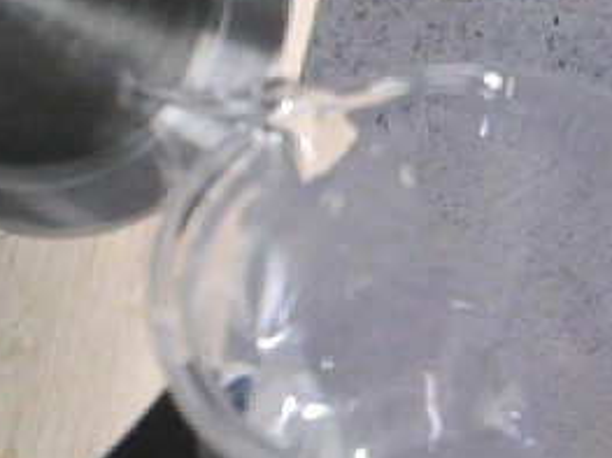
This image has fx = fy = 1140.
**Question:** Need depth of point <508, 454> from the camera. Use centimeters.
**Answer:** 13.2 cm

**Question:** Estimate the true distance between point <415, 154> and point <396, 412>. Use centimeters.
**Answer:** 3.4 cm

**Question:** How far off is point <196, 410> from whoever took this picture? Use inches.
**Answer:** 4.2 in

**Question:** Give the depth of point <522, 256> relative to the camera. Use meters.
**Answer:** 0.146 m

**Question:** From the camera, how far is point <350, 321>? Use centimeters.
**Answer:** 14.0 cm

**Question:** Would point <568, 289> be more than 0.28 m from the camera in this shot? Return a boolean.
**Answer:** false

